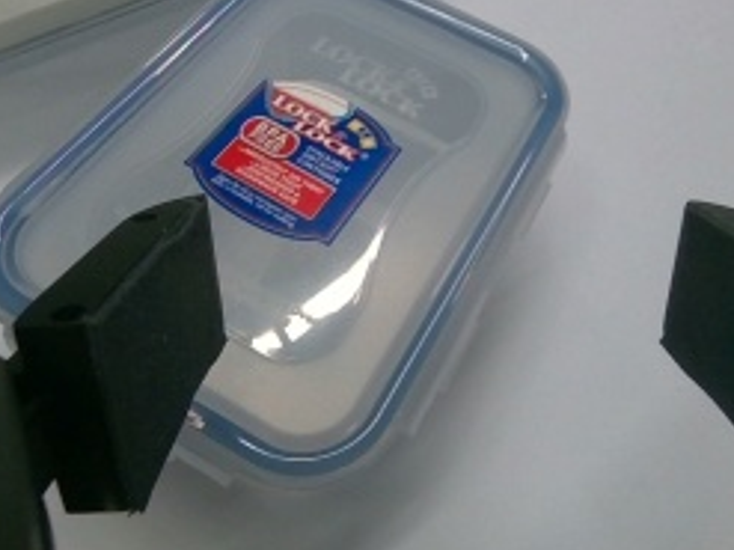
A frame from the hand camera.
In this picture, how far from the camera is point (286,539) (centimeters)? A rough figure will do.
about 15 cm
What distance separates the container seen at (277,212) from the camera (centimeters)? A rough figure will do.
about 14 cm
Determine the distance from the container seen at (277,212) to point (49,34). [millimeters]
about 131 mm
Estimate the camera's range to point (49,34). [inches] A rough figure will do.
about 8 in
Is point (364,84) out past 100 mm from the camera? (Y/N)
Y
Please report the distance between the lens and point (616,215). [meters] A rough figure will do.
about 0.20 m
